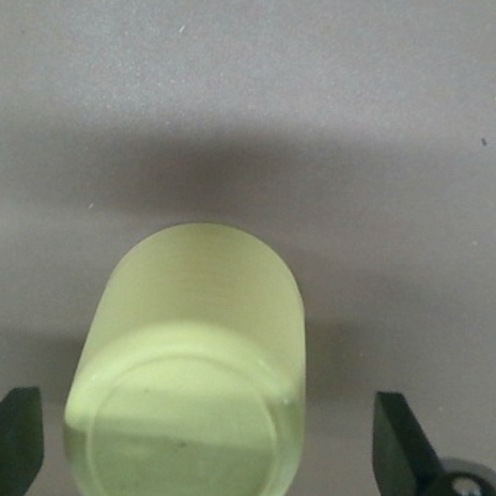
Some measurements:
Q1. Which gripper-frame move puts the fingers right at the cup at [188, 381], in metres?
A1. left 0.003 metres; up 0.024 metres; back 0.036 metres

